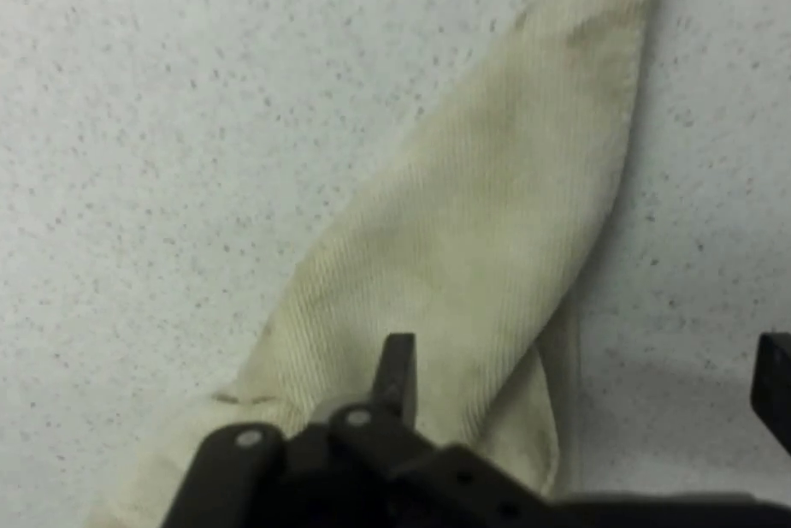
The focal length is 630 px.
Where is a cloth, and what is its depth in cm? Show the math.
Location: (445, 262)
Edges: (322, 236), (557, 438)
Size in the image = √((557 − 322)² + (438 − 236)²) = 310 px
True size ≈ 11.5 cm
Depth = focal length × true size / size in the image = 630 × 11.5 / 310 = 23.4 cm
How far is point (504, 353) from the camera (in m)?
0.23
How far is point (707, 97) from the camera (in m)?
0.21
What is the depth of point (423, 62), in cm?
21.4
